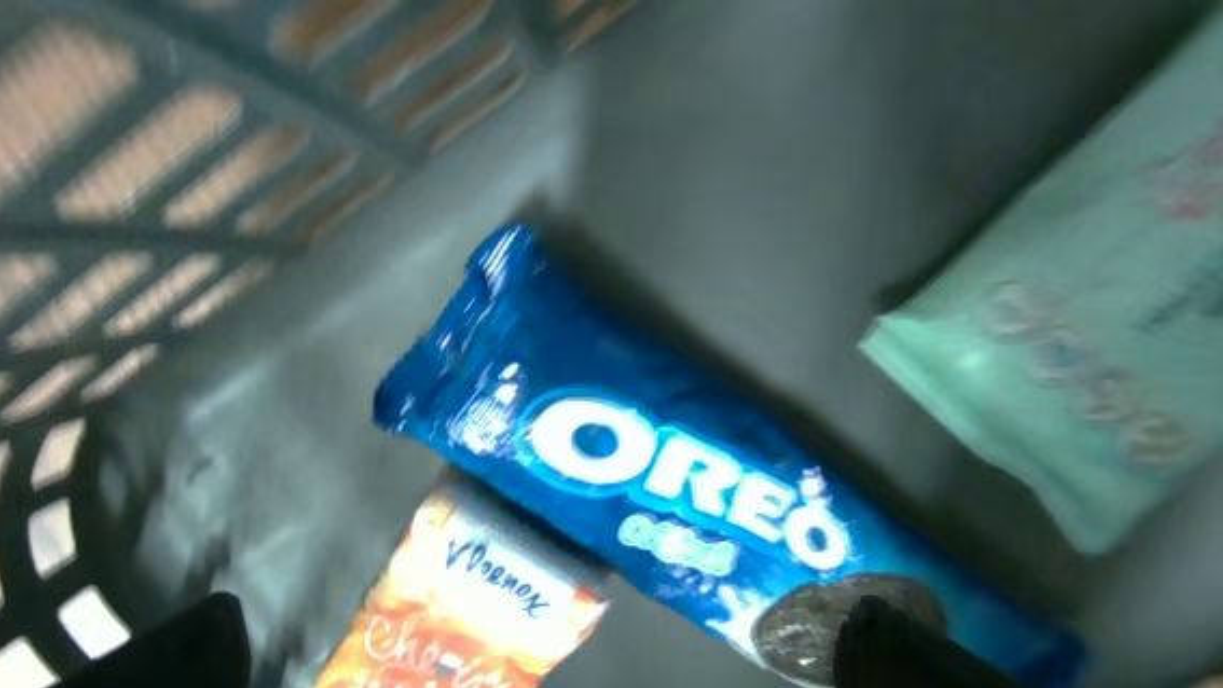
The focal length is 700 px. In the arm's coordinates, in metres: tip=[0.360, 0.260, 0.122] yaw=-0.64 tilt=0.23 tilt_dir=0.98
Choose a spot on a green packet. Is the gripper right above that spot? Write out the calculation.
Green packet: pixel (1053, 348)
Where the gripper would land: (539, 454)
Offset right in the picture ≈ 0.119 m
Offset up in the picture ≈ 0.029 m
Picture right, in the arm's axes = (cos(yaw), sin(yaw)) = (cos(-0.64), sin(-0.64)) = (0.802, -0.597)
Picture up, in the arm's axes = (-sin(yaw), cos(yaw)) = (0.597, 0.802)
Move = offset right · picture right + offset up · picture up = 0.119 · (0.802, -0.597) + 0.029 · (0.597, 0.802) = (0.113, -0.048) m
Target = tip + move = (0.360, 0.260) + (0.113, -0.048) = (0.473, 0.212) m
Length of the move = √(0.113² + (-0.048)²) = 0.123 m
Lined up (within 0.02 m)? 0.123 ≥ 0.02, so no
